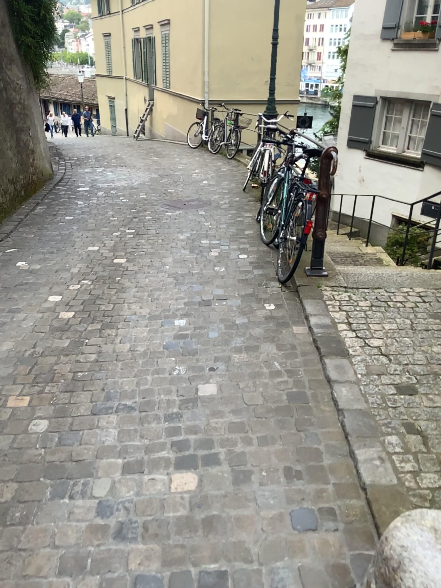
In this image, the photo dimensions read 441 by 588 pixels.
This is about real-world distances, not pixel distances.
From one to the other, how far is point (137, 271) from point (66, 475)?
2342mm

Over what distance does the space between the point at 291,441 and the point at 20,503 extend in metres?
1.09

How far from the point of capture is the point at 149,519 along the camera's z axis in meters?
1.72

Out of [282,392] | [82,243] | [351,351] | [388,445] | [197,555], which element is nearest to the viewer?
[197,555]

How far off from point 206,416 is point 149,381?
1.42 ft

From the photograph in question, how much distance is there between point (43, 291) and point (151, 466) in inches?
86.1

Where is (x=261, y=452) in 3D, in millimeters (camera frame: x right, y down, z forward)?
(175, 685, 2020)

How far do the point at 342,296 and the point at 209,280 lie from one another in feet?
3.47

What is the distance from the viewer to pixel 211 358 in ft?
9.05

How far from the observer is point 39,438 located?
214 cm

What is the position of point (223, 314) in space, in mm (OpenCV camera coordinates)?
(22, 183, 3279)

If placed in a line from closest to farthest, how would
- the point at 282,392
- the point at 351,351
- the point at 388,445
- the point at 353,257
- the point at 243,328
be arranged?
the point at 388,445 < the point at 282,392 < the point at 351,351 < the point at 243,328 < the point at 353,257

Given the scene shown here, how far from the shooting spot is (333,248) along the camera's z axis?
4.70 meters

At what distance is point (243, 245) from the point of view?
15.5 ft

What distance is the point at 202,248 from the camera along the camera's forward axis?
4.68m

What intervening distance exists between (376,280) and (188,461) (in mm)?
2313

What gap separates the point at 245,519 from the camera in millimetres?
1714

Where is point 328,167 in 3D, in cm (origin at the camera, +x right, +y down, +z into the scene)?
(77, -85, 345)

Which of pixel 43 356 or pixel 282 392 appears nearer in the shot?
pixel 282 392

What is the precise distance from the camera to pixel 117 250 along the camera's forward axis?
15.2 ft

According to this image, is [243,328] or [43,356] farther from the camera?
[243,328]

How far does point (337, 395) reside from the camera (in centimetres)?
235

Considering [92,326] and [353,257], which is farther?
[353,257]
